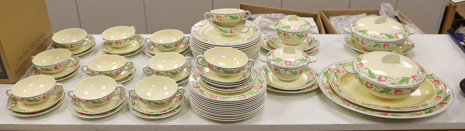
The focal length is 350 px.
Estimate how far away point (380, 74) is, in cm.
103.2
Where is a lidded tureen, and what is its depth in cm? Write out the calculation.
Location: (388, 74)
Opposite edges: (345, 67), (425, 79)
Apparent size = √((425 − 345)² + (79 − 67)²) = 81 px
True size ≈ 23.8 cm
Depth = focal length × true size / apparent size = 350 × 23.8 / 81 = 102.8 cm
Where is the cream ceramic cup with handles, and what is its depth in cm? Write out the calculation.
Location: (225, 61)
Opposite edges: (197, 58), (254, 63)
Apparent size = √((254 − 197)² + (63 − 58)²) = 57 px
True size ≈ 18.2 cm
Depth = focal length × true size / apparent size = 350 × 18.2 / 57 = 111.8 cm
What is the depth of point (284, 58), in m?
1.137
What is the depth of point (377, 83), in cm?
101.9
